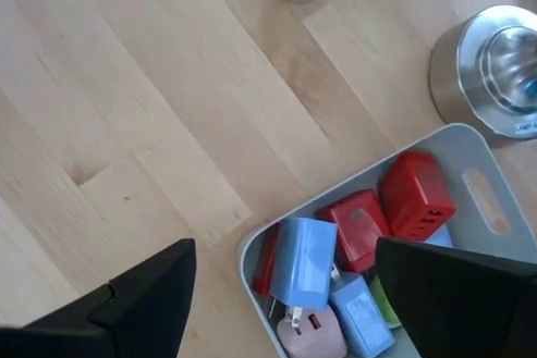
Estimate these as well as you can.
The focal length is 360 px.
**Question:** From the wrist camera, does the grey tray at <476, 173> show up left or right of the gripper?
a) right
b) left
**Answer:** a

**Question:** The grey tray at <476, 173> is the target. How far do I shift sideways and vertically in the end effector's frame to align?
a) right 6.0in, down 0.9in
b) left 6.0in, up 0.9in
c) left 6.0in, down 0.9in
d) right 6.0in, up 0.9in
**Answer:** a

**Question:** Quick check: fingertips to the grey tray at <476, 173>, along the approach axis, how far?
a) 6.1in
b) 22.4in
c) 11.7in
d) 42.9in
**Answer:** a

